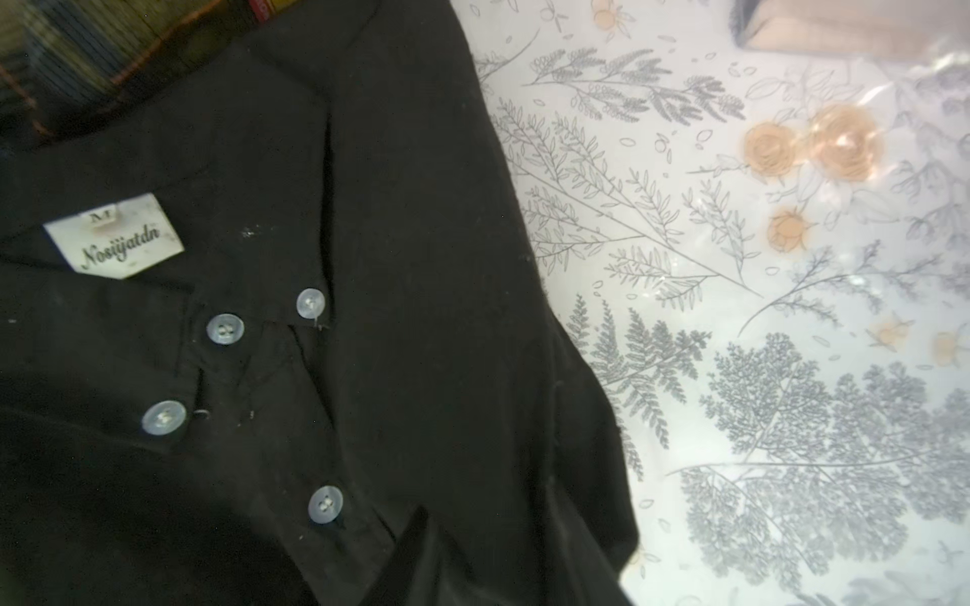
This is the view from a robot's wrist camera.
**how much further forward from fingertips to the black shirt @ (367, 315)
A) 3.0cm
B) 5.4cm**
B

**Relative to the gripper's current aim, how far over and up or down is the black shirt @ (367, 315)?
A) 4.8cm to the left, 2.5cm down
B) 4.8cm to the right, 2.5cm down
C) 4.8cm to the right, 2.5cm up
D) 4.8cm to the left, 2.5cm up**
D

